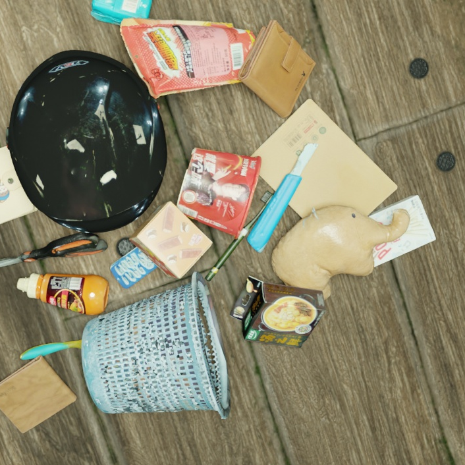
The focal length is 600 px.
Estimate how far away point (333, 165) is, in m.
1.002
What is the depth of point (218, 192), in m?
0.908
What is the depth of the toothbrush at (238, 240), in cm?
102.7
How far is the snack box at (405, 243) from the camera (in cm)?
103.7
